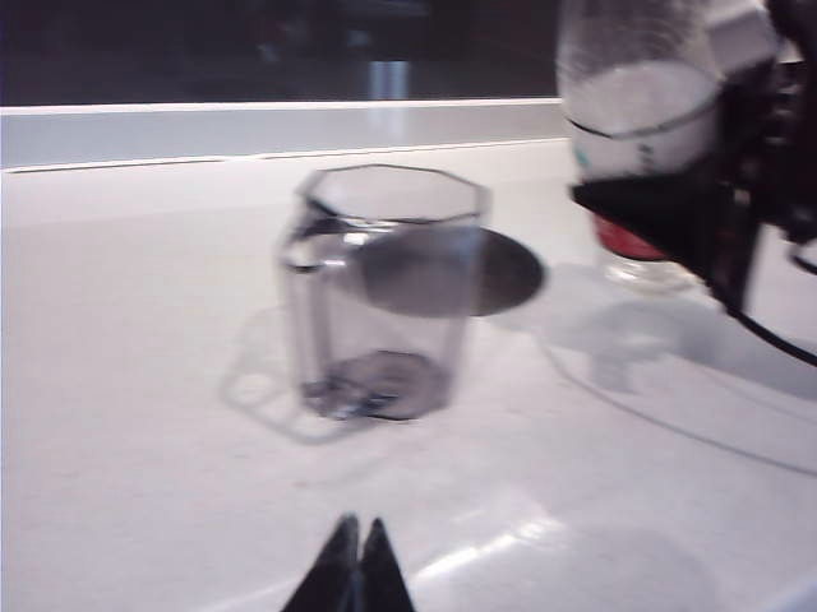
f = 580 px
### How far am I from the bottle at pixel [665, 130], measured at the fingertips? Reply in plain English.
Straight-line range from the fingertips to the bottle at pixel [665, 130]: 9.6 inches.

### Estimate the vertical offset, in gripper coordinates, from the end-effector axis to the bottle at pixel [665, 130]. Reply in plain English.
The gripper's vertical error to the bottle at pixel [665, 130], expressed in its own frame, is 0.8 inches up.

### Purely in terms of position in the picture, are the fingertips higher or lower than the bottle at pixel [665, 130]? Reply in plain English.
In the picture, the fingertips appear lower than the bottle at pixel [665, 130].

